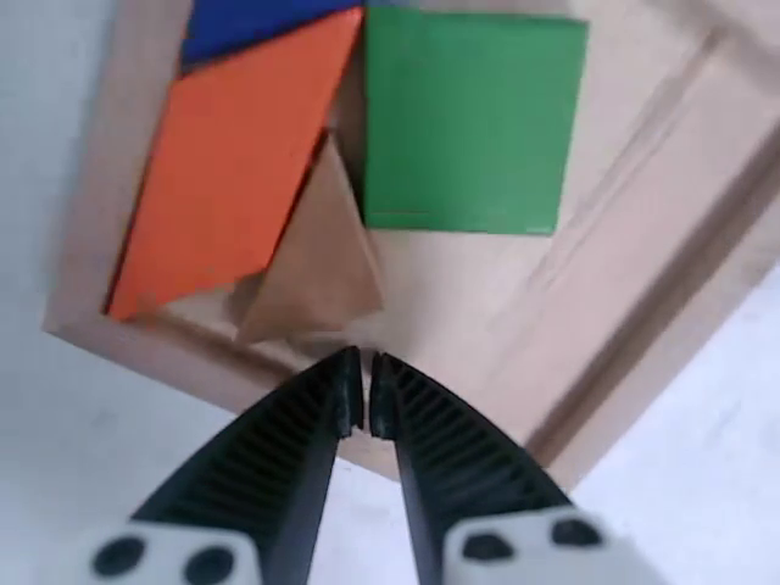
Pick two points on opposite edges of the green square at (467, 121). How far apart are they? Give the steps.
Physical span ≈ 3.7 cm
Edge pixels: (367, 117), (571, 127)
Span in pixels = sqrt((571 - 367)^2 + (127 - 117)^2) = 204 px
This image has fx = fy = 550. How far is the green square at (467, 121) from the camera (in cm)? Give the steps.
Distance = focal length * physical span / span in pixels = 550 * 3.7 / 204 = 10.0 cm
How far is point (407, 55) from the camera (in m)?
0.09
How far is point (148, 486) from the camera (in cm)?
14.3
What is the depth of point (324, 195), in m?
0.10
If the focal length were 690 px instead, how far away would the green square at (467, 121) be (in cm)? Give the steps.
Distance = focal length * physical span / span in pixels = 690 * 3.7 / 204 = 12.5 cm
